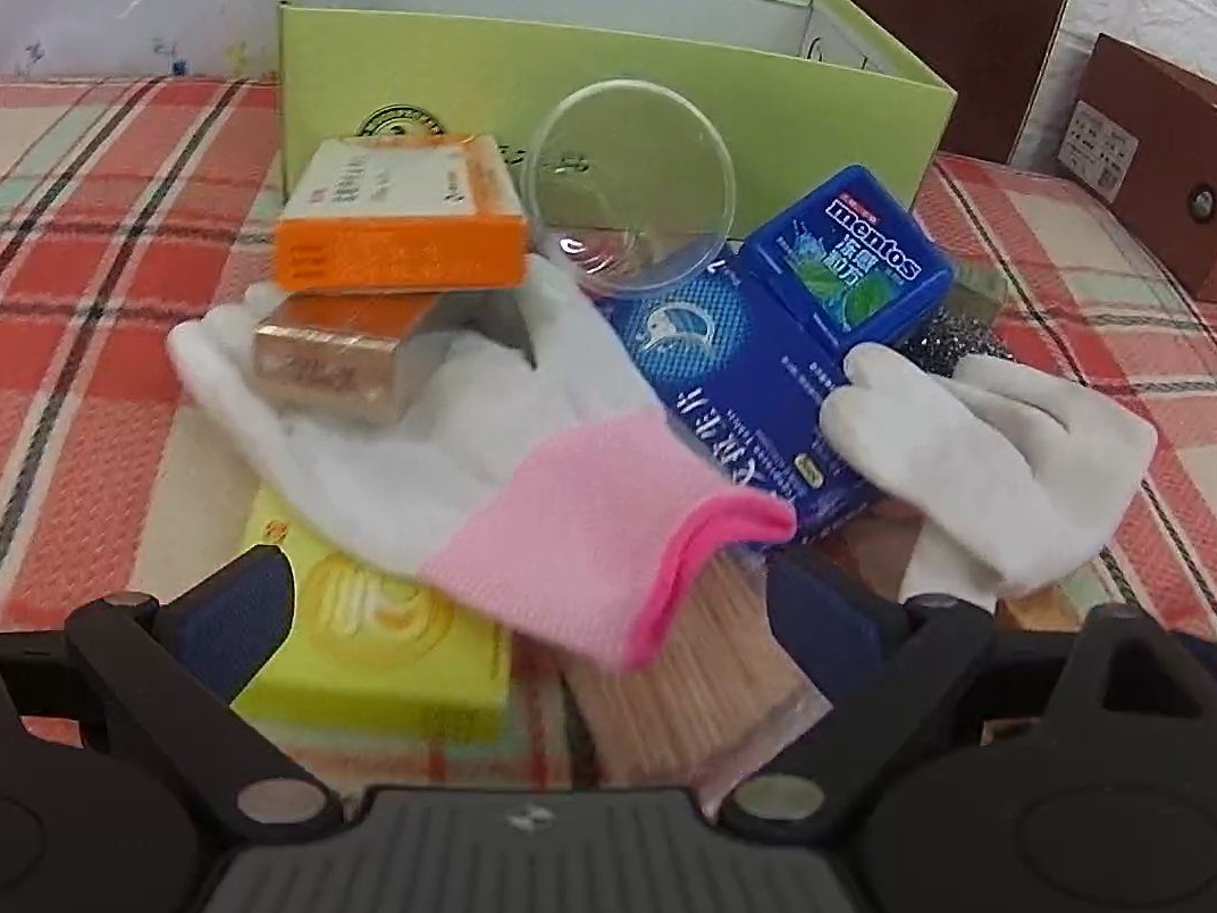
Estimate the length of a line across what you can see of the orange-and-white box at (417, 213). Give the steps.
True size ≈ 6.3 cm
Edges: (282, 215), (522, 212)
Size in pixels = sqrt((522 - 282)^2 + (215 - 212)^2) = 240 px
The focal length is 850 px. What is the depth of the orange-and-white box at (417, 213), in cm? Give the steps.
Depth = focal length * true size / size in pixels = 850 * 6.3 / 240 = 22.3 cm
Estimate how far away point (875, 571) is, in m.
0.23
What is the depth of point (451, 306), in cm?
23.0
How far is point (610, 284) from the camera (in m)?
0.28
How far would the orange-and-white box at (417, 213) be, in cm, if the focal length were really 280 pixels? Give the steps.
Depth = focal length * true size / size in pixels = 280 * 6.3 / 240 = 7.3 cm
